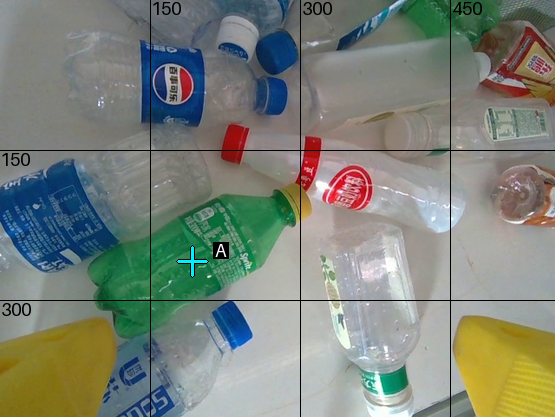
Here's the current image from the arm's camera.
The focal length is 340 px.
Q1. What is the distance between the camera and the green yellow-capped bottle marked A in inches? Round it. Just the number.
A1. 9

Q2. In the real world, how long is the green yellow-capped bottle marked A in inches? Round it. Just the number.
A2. 6

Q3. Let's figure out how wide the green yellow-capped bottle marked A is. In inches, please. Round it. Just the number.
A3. 2

